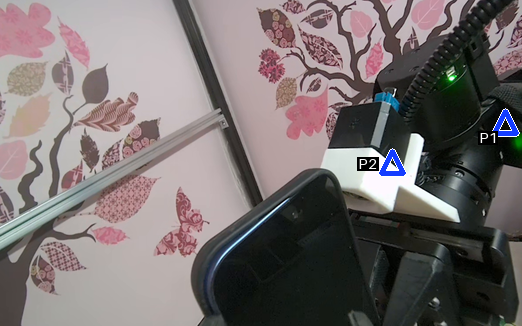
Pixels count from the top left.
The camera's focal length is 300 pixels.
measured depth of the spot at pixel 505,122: 8.2 inches
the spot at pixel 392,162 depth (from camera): 5.6 inches
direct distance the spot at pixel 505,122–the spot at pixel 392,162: 5.5 inches
